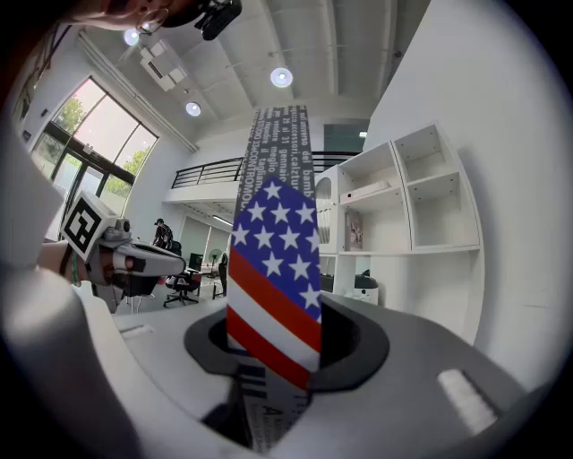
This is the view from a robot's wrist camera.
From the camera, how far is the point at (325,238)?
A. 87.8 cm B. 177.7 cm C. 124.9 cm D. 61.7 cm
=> A
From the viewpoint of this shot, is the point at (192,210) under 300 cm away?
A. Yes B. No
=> B
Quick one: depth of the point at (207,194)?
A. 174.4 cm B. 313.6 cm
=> B
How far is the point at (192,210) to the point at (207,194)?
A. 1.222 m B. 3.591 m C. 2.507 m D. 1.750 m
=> C
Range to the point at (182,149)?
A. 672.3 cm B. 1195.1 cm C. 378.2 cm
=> C
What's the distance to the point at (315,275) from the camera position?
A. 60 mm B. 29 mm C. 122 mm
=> A
